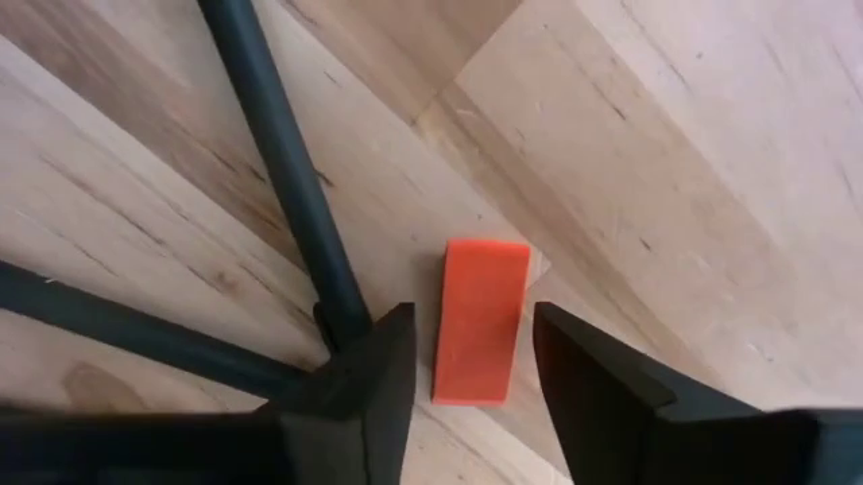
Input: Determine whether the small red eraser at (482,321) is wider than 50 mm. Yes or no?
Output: no
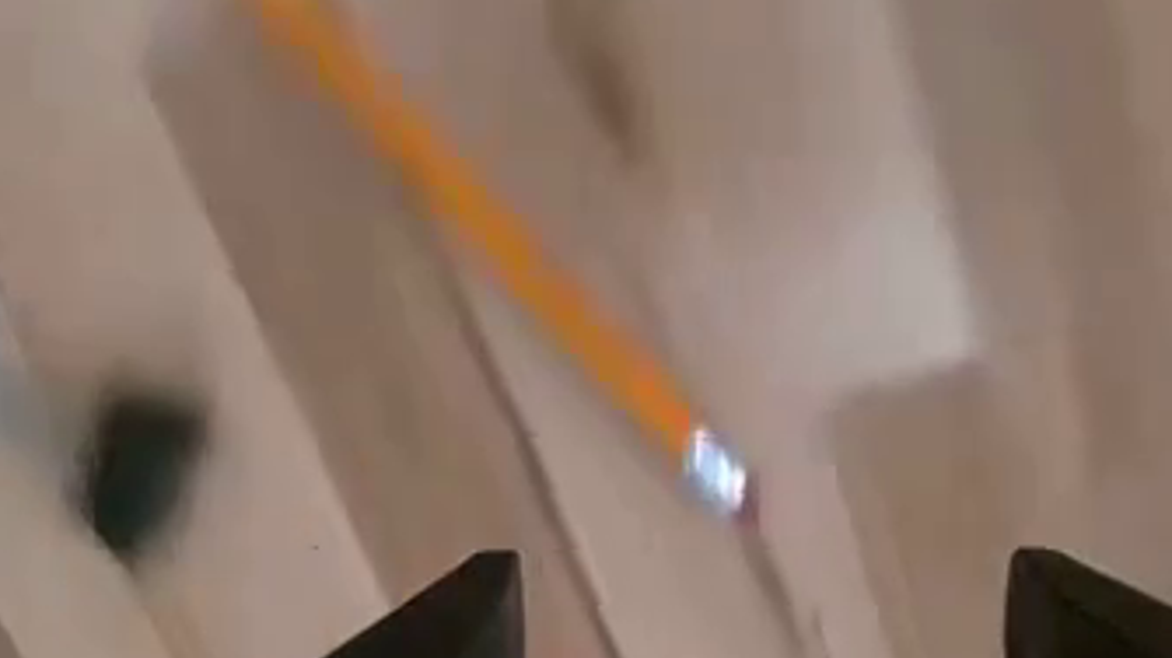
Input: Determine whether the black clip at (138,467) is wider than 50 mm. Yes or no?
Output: no
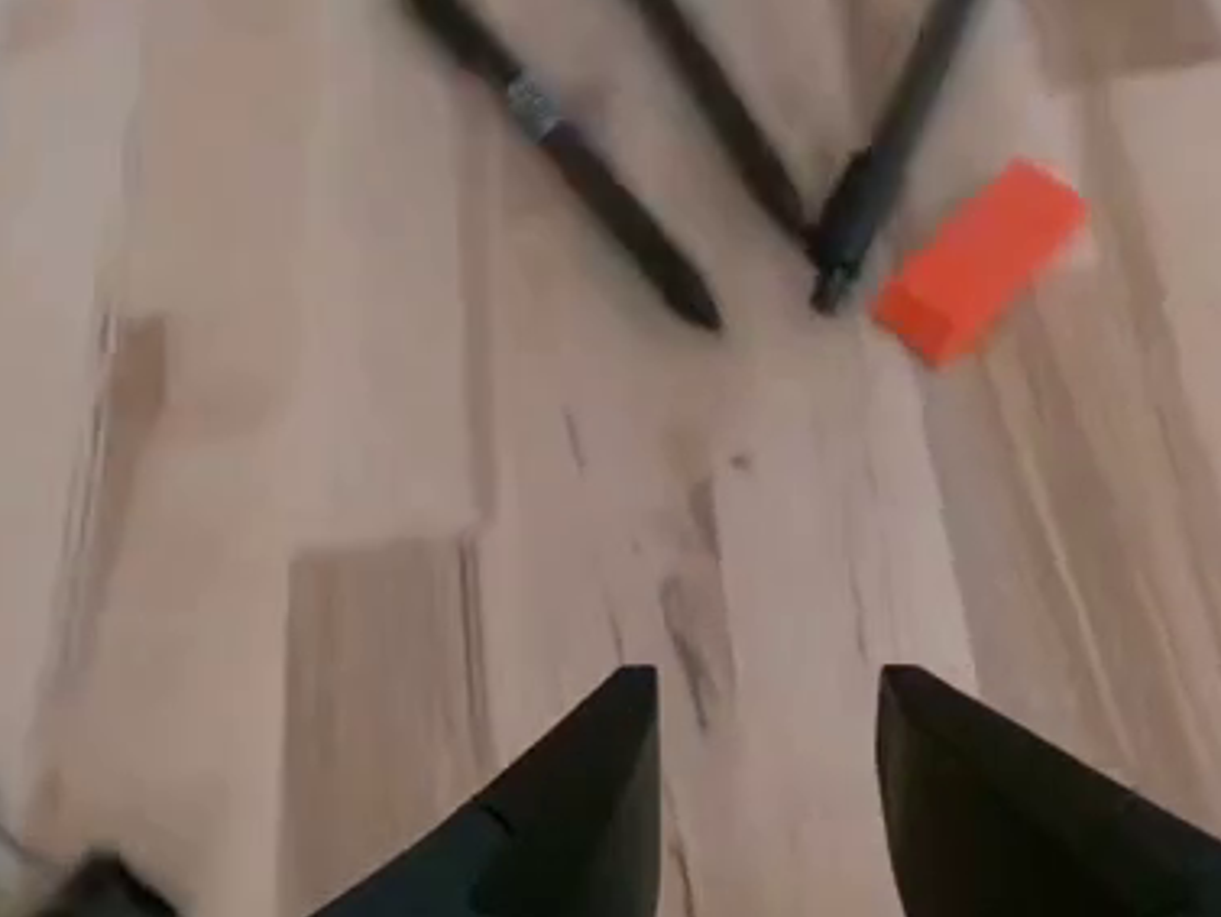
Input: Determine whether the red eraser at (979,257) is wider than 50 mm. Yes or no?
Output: no
